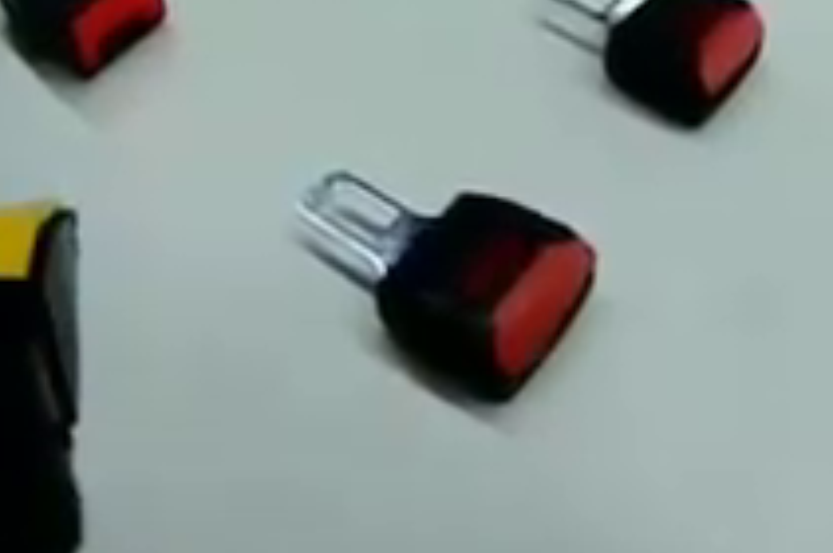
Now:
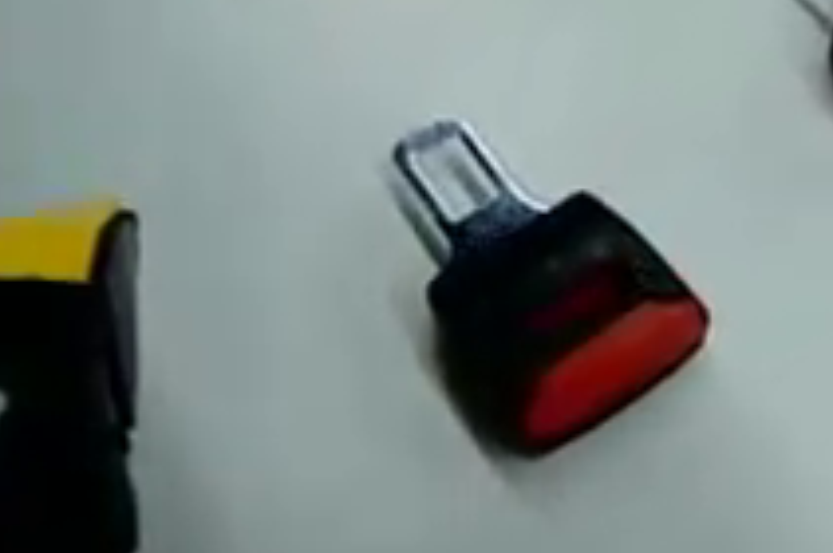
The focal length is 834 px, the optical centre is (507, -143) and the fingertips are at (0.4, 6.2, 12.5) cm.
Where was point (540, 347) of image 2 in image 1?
[477, 305]
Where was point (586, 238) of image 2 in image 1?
[487, 218]
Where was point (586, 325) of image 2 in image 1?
[506, 279]
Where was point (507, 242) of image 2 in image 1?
[427, 236]
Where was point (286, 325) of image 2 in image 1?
[253, 359]
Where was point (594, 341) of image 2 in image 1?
[516, 290]
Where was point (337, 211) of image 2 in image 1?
[261, 263]
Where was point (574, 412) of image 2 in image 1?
[528, 347]
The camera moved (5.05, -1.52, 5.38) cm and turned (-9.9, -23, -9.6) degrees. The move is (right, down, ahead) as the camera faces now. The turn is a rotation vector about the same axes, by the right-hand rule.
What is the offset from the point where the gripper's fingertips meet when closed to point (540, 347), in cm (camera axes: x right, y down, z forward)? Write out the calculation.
In image 1: (477, 305)
Lens distortion: too large to triangulate
Depth by eye: about 14.7 cm
Right of the camera: about 0.7 cm
Down from the camera: about 9.9 cm
From the fingertips = (right, down, depth) - fingertips = (0.7, 9.9, 14.7) - (0.4, 6.2, 12.5) = (0.3, 3.7, 2.2) cm
Between the fingers? no
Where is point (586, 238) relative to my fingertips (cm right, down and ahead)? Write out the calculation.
In image 1: (487, 218)
Lens distortion: too large to triangulate
Depth by eye: about 16.7 cm
Right of the camera: about 1.7 cm
Down from the camera: about 8.3 cm
From the fingertips = (right, down, depth) - fingertips = (1.7, 8.3, 16.7) - (0.4, 6.2, 12.5) = (1.3, 2.1, 4.2) cm
Between the fingers? no
